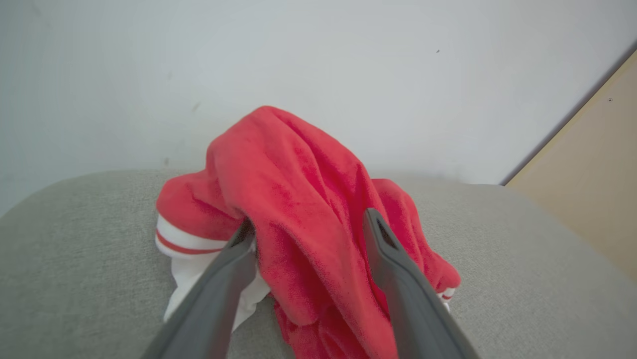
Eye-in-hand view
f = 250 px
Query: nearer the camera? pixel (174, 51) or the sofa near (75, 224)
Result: The sofa near (75, 224), by the look of it.
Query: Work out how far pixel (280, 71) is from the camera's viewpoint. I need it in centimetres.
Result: Looks like 31.4cm.
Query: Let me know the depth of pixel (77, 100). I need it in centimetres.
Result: Somewhere near 25.1cm.
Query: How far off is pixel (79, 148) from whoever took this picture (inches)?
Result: Close to 11.2in.
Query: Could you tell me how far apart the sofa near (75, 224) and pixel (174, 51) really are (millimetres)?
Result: Straight line: 203mm.
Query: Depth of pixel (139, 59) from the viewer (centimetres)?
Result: Roughly 24.9cm from the viewpoint.
